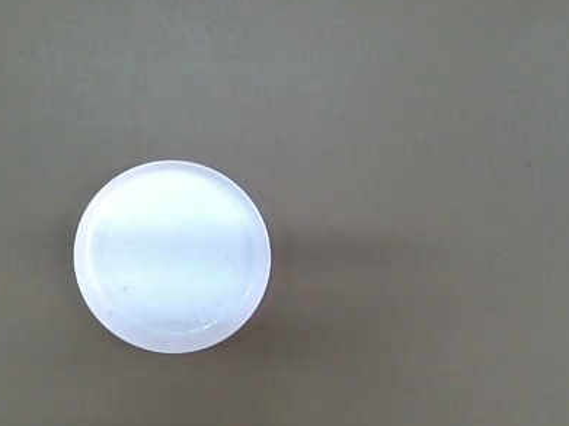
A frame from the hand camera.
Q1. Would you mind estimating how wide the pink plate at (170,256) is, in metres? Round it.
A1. It's about 0.19 m across.

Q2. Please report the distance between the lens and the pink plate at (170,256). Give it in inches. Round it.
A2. Looks like 21 in.

